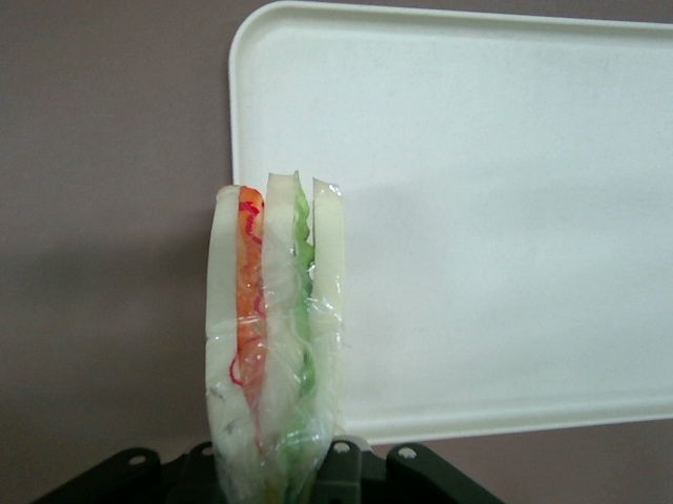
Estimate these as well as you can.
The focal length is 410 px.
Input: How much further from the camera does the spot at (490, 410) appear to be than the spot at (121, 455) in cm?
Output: Roughly 18 centimetres.
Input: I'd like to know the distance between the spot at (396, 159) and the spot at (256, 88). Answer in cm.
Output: Roughly 9 centimetres.
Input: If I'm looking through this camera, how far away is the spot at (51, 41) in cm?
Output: Roughly 22 centimetres.
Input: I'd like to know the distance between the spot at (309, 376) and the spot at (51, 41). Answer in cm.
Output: Roughly 23 centimetres.
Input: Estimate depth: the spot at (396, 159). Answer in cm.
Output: Roughly 26 centimetres.
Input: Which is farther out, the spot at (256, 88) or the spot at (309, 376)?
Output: The spot at (256, 88).
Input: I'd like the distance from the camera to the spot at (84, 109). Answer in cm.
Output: Roughly 23 centimetres.
